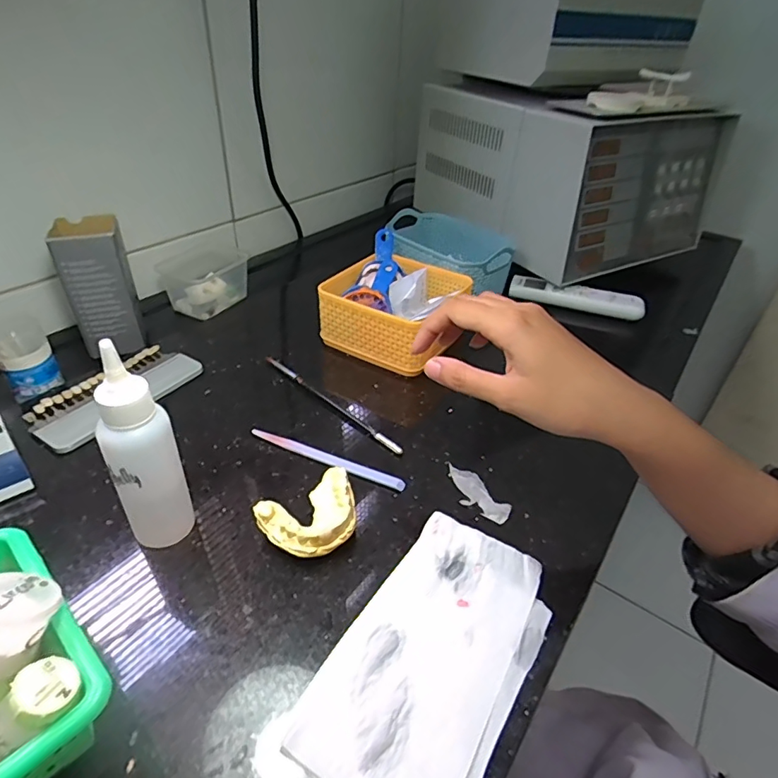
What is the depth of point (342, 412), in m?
0.46
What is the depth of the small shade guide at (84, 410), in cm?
46.1
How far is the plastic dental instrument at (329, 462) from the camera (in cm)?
41.0
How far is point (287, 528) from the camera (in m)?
0.33
